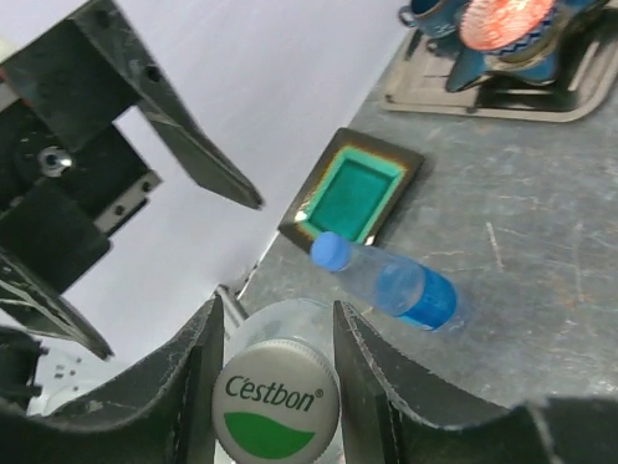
the white-and-green cap at (275,407) distance to camera: 0.12 m
the white-and-green cap at (275,407) / point (185,98) distance: 0.72 m
point (276,458) depth from viewpoint: 0.11 m
point (185,98) range from camera: 0.76 m
point (547,35) observed depth: 0.59 m
